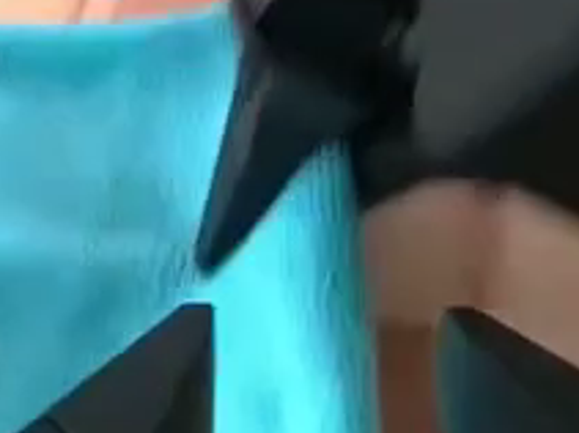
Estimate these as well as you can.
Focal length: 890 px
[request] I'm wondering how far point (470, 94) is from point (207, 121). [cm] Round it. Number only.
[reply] 12
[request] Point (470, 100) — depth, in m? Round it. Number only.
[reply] 0.13
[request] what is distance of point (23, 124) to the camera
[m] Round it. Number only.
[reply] 0.23
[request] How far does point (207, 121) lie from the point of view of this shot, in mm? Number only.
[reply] 233
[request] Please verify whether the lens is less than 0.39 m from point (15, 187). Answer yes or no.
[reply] Yes.
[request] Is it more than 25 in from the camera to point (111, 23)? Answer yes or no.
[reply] No.
